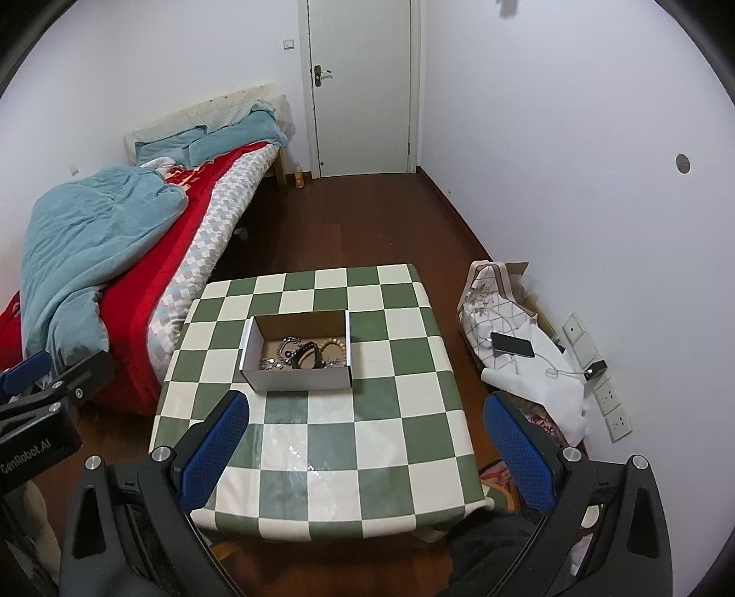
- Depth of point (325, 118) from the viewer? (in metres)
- around 1.876m
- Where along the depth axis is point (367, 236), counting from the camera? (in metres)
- around 1.589m
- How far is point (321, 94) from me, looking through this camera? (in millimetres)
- around 1714mm
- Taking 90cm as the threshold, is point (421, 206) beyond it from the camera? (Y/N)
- Y
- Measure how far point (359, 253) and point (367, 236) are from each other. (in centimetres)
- around 17.7cm
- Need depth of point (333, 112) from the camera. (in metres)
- around 1.841m
